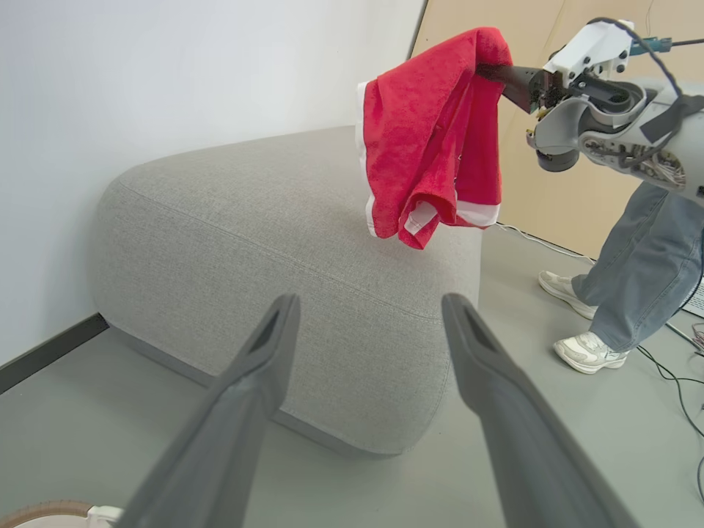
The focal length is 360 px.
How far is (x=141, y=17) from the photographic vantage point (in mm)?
475

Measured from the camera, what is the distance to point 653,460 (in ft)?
2.342

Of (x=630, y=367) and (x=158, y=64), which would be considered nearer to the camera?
(x=158, y=64)

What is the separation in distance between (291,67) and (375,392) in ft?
2.422

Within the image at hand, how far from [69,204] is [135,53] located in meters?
0.228

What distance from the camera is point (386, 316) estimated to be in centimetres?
41.7

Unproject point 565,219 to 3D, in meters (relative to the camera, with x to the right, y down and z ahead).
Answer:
(0.983, -0.206, 1.585)

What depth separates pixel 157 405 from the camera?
0.579 meters

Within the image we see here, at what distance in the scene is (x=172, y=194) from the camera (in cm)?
47.0

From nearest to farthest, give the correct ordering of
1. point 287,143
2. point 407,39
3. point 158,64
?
point 158,64 < point 287,143 < point 407,39

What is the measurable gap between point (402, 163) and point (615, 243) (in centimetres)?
95.3

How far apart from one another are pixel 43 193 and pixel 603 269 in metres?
1.289

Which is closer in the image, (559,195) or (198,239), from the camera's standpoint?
(198,239)

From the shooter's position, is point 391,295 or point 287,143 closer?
point 391,295

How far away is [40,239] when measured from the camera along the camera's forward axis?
0.496 m

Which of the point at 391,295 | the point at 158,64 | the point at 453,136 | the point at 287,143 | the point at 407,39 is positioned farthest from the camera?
the point at 407,39

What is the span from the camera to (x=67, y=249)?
21.20 inches

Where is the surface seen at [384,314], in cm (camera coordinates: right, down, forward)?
(3.8, 5.7, 41.7)

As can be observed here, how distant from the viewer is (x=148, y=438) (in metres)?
0.533

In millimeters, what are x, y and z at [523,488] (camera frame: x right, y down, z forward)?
(31, 41, 63)

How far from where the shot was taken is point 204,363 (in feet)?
1.682

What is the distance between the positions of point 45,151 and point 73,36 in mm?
141

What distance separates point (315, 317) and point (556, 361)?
2.596ft
